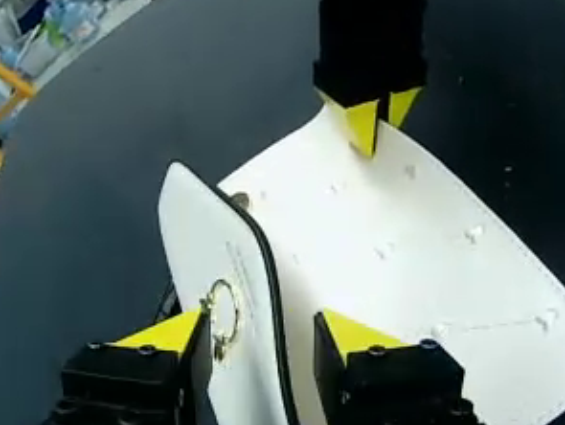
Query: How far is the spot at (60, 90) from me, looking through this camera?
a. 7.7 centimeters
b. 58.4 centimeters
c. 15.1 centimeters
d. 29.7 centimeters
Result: b.
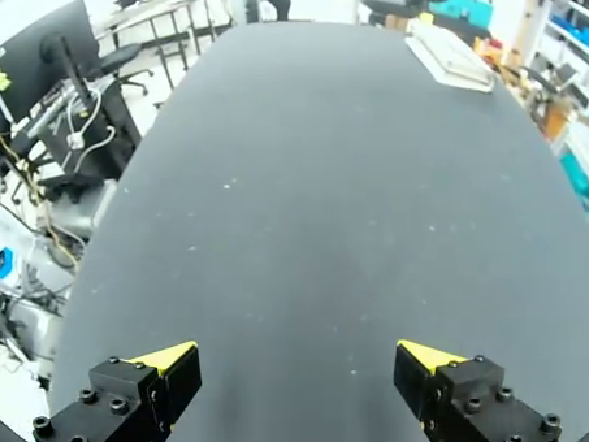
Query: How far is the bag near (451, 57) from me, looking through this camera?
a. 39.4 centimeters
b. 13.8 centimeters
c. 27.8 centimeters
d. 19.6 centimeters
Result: a.
